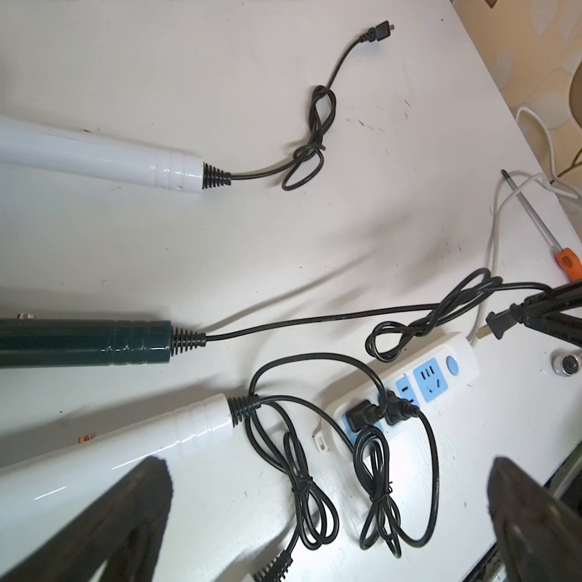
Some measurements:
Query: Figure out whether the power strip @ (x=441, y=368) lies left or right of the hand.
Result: Right
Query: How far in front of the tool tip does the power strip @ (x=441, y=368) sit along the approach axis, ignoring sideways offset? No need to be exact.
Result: About 21 centimetres
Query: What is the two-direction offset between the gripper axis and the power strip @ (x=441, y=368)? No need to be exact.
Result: 12 centimetres right, then 14 centimetres down
